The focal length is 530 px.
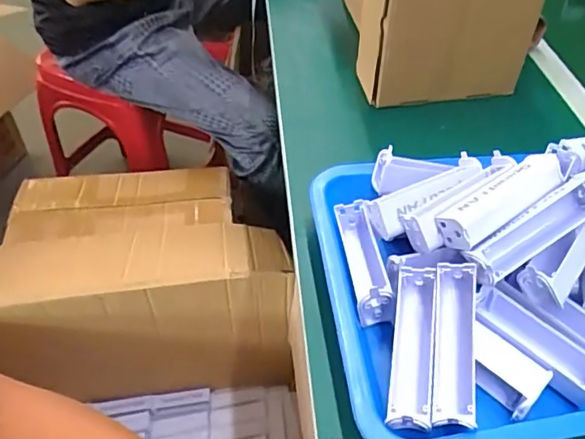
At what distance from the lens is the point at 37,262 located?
92.6cm

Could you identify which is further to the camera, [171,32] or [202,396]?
[171,32]

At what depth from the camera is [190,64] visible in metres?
1.093

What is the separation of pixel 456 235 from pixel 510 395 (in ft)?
0.375

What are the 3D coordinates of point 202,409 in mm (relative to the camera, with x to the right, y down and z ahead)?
(-167, 360, 1036)

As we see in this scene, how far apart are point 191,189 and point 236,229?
135mm

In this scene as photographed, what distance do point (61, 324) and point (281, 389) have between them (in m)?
0.405

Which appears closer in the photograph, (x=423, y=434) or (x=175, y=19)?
(x=423, y=434)

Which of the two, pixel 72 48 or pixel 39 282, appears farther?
pixel 72 48

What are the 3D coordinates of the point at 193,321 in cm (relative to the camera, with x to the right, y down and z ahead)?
(-15.5, 16.4, 88.3)

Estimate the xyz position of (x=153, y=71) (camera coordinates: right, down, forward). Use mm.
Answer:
(-267, -289, 1095)

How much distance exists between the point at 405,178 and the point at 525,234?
4.60 inches

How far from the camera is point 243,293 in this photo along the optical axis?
852mm

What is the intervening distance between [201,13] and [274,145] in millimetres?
1012

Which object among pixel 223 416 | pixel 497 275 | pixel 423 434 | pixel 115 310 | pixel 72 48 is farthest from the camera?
pixel 72 48

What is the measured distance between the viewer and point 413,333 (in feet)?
1.170

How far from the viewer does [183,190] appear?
3.489 feet

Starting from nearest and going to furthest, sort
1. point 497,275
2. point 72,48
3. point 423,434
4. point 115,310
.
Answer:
point 423,434 → point 497,275 → point 115,310 → point 72,48

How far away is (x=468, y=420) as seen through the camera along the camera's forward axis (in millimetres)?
300

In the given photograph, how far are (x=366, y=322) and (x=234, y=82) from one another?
77.9 cm

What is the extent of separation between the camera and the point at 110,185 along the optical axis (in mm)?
1122

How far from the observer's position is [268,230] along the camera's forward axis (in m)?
0.997

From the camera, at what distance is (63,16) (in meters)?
1.165
